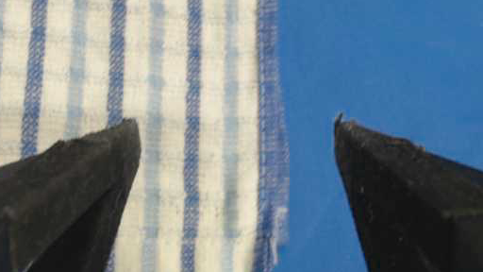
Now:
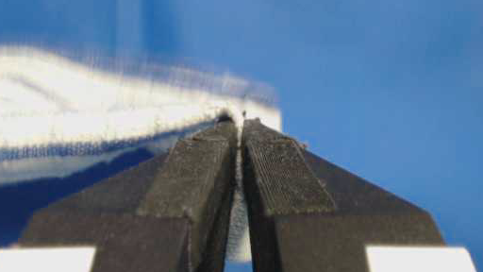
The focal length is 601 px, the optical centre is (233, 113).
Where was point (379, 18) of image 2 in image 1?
out of view
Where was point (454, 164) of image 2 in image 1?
out of view
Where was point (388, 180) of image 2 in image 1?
out of view
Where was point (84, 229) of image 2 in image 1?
on the gripper
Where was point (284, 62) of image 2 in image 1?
out of view
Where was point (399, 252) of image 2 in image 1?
on the gripper
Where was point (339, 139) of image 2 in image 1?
out of view
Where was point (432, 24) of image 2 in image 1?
out of view
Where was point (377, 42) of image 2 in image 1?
out of view
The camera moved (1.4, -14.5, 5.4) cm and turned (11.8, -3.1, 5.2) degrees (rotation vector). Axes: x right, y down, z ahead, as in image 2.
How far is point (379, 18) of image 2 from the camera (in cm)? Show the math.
Match in image 1: out of view, so can't triangulate
Depth ~ 26.8 cm
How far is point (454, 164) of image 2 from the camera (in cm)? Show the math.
Match in image 1: out of view, so can't triangulate
Depth ~ 24.7 cm
